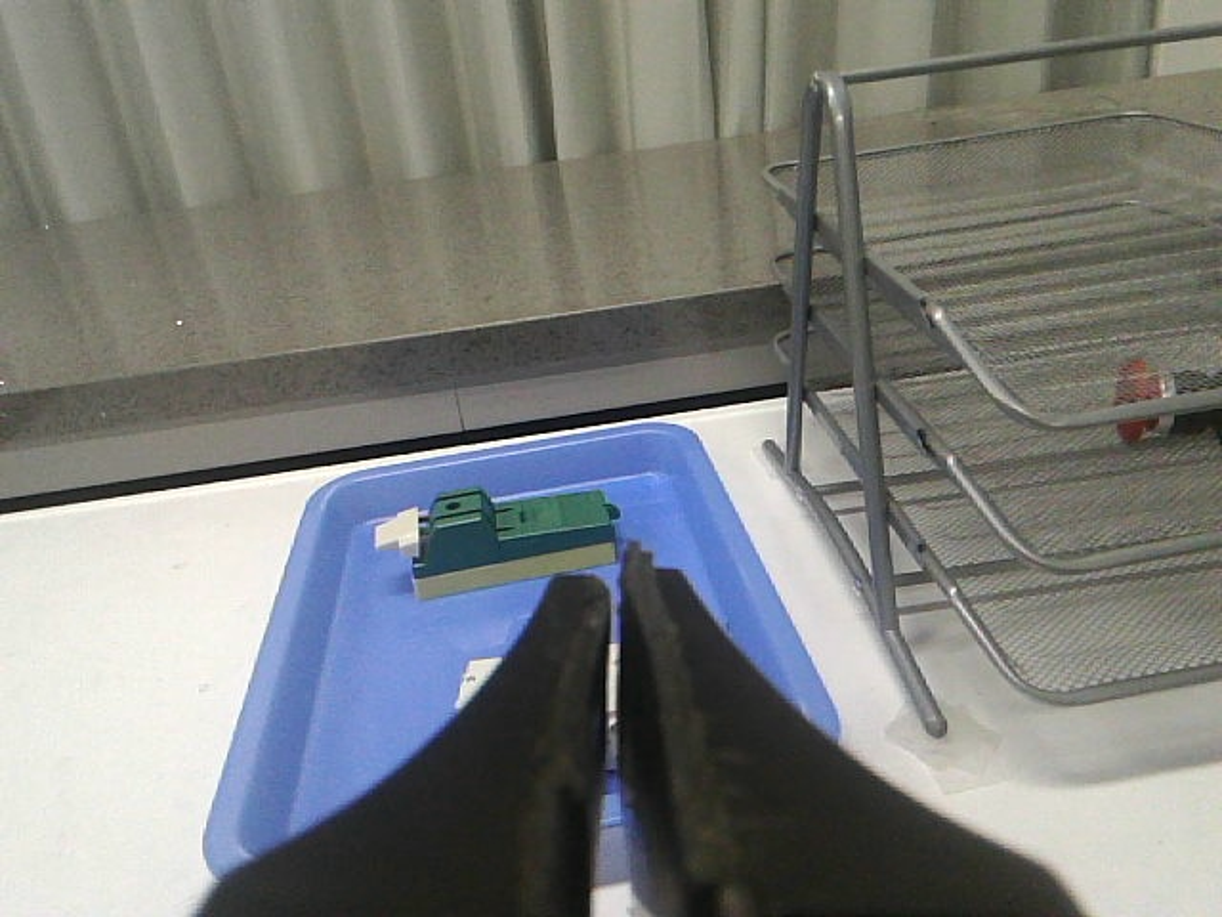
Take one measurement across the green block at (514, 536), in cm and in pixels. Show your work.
True size ≈ 5.1 cm
Endpoints: (508, 500), (522, 579)
Apparent size = √((522 - 508)² + (579 - 500)²) = 80 px
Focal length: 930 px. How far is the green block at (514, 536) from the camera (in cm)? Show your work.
Depth = focal length · true size / apparent size = 930 · 5.1 / 80 = 59.3 cm
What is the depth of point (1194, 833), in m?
0.36
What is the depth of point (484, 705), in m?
0.09
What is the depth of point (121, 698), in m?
0.51
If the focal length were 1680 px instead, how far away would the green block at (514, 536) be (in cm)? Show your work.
Depth = focal length · true size / apparent size = 1680 · 5.1 / 80 = 107.1 cm
